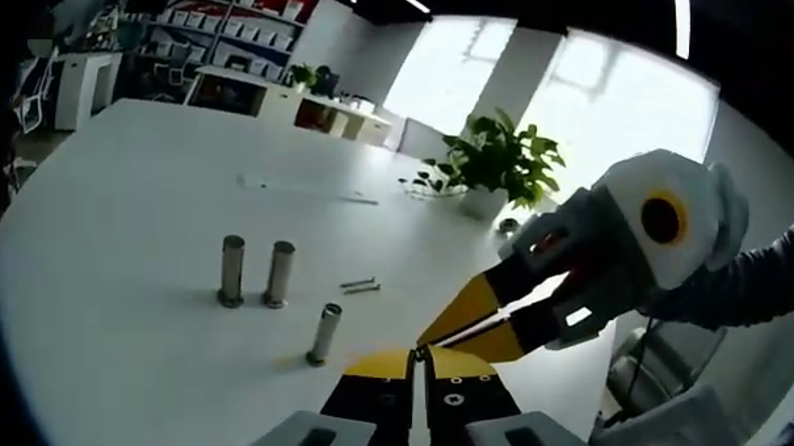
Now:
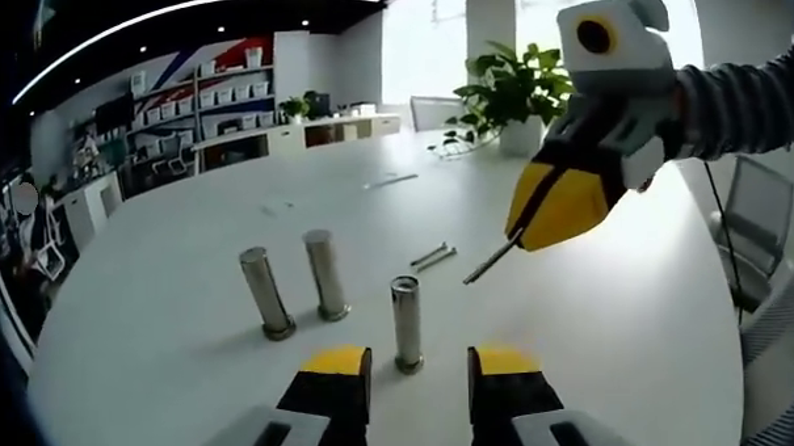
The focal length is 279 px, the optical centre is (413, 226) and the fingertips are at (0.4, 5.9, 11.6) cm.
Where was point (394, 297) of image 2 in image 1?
[323, 315]
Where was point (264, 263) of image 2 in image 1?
[240, 251]
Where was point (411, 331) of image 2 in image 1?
[326, 339]
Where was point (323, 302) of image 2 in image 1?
[269, 291]
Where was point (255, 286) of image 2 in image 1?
[227, 262]
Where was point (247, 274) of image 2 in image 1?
[225, 253]
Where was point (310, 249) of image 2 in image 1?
[275, 253]
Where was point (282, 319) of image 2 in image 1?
[236, 292]
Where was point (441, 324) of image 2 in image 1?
[347, 340]
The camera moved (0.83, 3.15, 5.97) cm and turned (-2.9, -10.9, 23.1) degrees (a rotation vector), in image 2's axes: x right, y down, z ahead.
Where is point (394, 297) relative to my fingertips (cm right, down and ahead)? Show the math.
In image 1: (323, 315)
Lens distortion: too large to triangulate
Depth by eye: about 13.2 cm
Right of the camera = (x - centre x) * depth / focal length = (394 - 413) * 13.2 / 279 = -0.9 cm
Down from the camera = (y - centre y) * depth / focal length = (297 - 226) * 13.2 / 279 = 3.4 cm
From the fingertips = (right, down, depth) - fingertips = (-0.9, 3.4, 13.2) - (0.4, 5.9, 11.6) = (-1.3, -2.5, 1.6) cm
Would the fingertips close on that exact spot? no
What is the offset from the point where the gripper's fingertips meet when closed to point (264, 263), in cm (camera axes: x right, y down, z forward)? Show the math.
In image 1: (240, 251)
Lens distortion: too large to triangulate
Depth by eye: about 15.5 cm
Right of the camera: about -9.3 cm
Down from the camera: about 2.3 cm
From the fingertips = (right, down, depth) - fingertips = (-9.3, 2.3, 15.5) - (0.4, 5.9, 11.6) = (-9.7, -3.6, 3.9) cm
Would the fingertips close on that exact spot? no
